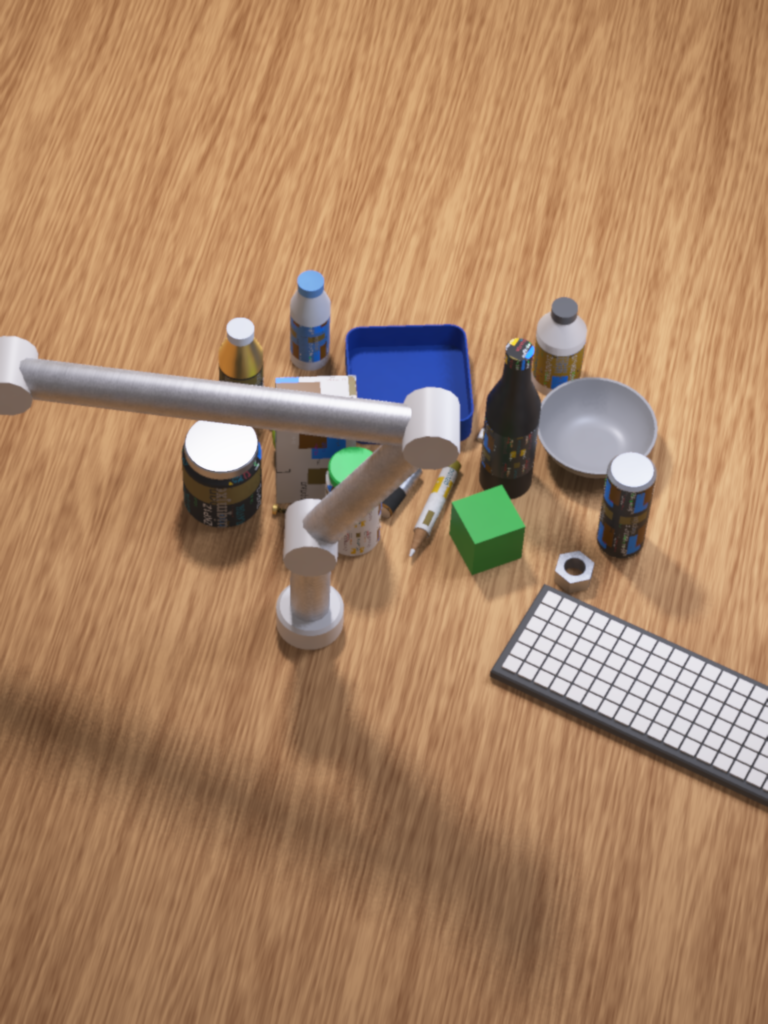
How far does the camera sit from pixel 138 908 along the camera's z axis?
2823 mm

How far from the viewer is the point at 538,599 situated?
3.04m

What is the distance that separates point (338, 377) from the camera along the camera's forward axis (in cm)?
299.9

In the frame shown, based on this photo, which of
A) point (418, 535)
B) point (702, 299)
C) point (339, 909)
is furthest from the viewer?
point (702, 299)

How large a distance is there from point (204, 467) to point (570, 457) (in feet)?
1.41

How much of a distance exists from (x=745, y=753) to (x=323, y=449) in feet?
1.83

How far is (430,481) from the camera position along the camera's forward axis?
3145 mm

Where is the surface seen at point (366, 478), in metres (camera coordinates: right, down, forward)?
(-0.017, -0.033, 2.791)

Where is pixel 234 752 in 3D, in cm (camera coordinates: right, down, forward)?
(-15.7, 25.2, 293.3)

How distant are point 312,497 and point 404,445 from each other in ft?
1.34

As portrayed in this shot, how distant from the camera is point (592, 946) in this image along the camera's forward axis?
2814mm

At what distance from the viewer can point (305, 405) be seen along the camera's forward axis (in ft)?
9.04

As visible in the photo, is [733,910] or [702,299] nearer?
[733,910]

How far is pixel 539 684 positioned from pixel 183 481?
454 millimetres

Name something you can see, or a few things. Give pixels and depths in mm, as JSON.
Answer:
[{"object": "cube", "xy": [487, 530], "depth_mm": 3034}, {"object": "bottle", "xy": [511, 424], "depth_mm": 3021}]

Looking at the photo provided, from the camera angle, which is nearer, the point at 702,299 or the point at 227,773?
the point at 227,773

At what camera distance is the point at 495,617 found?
3041mm

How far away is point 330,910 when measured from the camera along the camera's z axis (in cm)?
282.9
